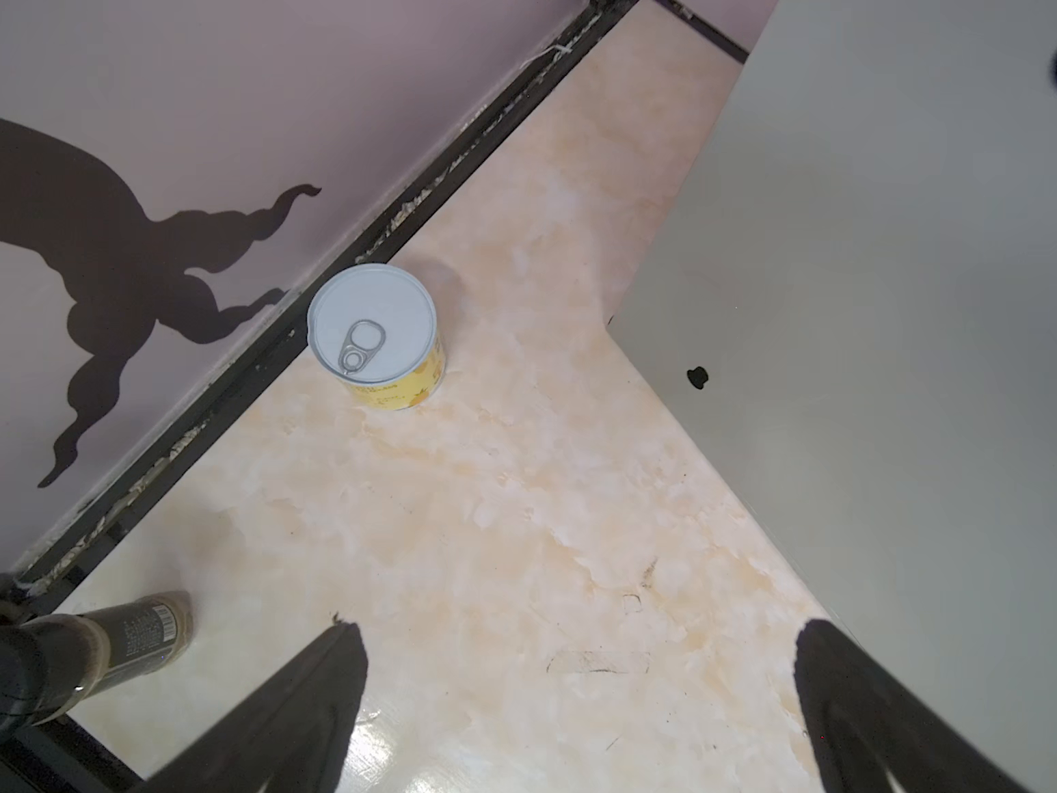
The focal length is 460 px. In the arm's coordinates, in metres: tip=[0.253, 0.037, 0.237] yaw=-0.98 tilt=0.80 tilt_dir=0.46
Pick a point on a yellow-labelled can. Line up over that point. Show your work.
Yellow-labelled can: pixel (377, 337)
Spot straight below the gripper: (523, 586)
Error right in the picture: about -0.096 m
Error up in the picture: about 0.138 m
Picture right, in the arm's axes = (cos(yaw), sin(yaw)) = (cos(-0.98), sin(-0.98)) = (0.557, -0.830)
Picture up, in the arm's axes = (-sin(yaw), cos(yaw)) = (0.830, 0.557)
Move = error right * picture right + error up * picture up = -0.096 * (0.557, -0.830) + 0.138 * (0.830, 0.557) = (0.061, 0.157) m
Target = tip + move = (0.253, 0.037) + (0.061, 0.157) = (0.314, 0.194) m
Length of the move = sqrt(0.061^2 + 0.157^2) = 0.168 m
Already lined up (within 0.02 m)? 0.168 >= 0.02, so no
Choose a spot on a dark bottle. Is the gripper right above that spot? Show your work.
Dark bottle: pixel (90, 653)
Spot straight below the gripper: (523, 586)
Error right in the picture: about -0.194 m
Error up in the picture: about -0.019 m
Picture right, in the arm's axes = (cos(yaw), sin(yaw)) = (cos(-0.98), sin(-0.98)) = (0.557, -0.830)
Picture up, in the arm's axes = (-sin(yaw), cos(yaw)) = (0.830, 0.557)
Move = error right * picture right + error up * picture up = -0.194 * (0.557, -0.830) + (-0.019) * (0.830, 0.557) = (-0.124, 0.150) m
Target = tip + move = (0.253, 0.037) + (-0.124, 0.150) = (0.129, 0.187) m
Length of the move = sqrt((-0.124)^2 + 0.150^2) = 0.195 m
Lined up (within 0.02 m)? 0.195 >= 0.02, so no
